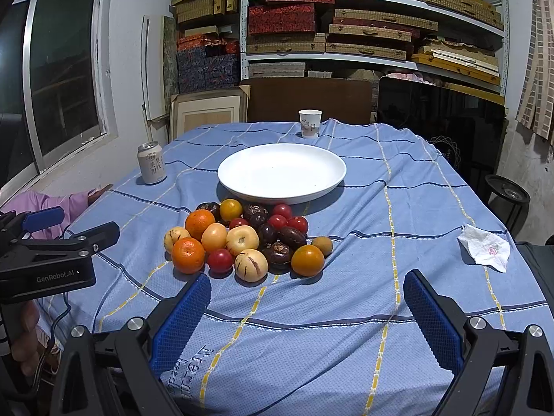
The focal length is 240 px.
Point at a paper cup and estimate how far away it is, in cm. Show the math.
Location: (310, 118)
Opposite edges: (310, 109), (310, 138)
Apparent size = 138 - 109 = 29 px
True size ≈ 9.0 cm
Depth = focal length · true size / apparent size = 240 · 9.0 / 29 = 74.5 cm
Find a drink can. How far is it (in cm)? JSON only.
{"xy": [150, 156], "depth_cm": 44.4}
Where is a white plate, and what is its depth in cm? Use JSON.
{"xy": [291, 174], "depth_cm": 50.0}
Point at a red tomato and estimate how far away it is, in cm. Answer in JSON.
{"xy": [219, 260], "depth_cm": 27.1}
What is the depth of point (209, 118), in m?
1.516
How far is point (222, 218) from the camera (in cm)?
35.9
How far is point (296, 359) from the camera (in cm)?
17.9
